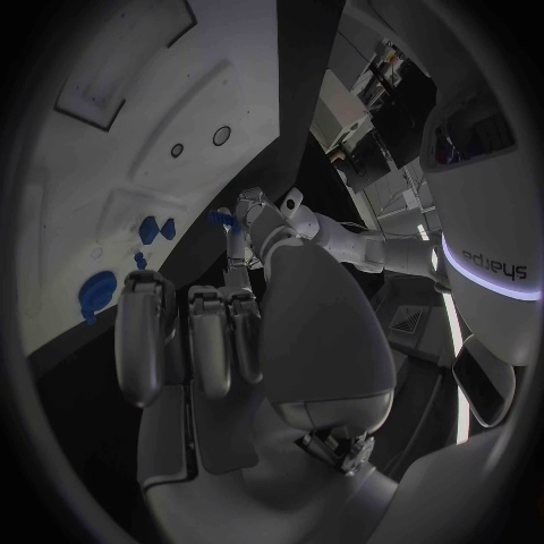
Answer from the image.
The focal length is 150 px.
The depth of point (275, 180) is 403 mm.
Point (176, 236) appears at a camera distance of 232 mm.
The depth at point (154, 227) is 141 mm.
The camera is separated from point (154, 262) by 236 mm.
Point (388, 247) sits 395 mm from the camera.
